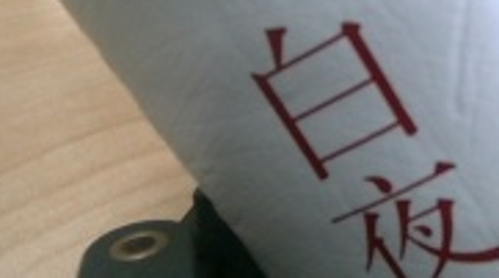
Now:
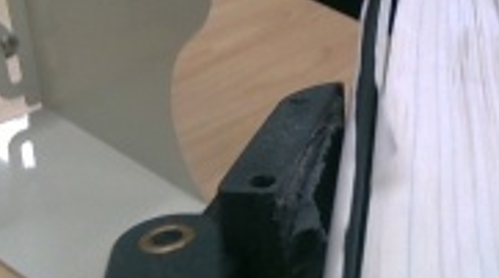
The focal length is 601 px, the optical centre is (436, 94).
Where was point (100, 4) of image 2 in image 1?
out of view
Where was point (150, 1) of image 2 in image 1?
out of view
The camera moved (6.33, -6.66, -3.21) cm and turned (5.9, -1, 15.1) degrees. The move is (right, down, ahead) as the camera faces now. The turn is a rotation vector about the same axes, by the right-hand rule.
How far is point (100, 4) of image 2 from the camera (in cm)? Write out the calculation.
In image 1: out of view, so can't triangulate
Depth by eye ≈ 29.9 cm
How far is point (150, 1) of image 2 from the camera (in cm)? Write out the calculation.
In image 1: out of view, so can't triangulate
Depth by eye ≈ 28.2 cm
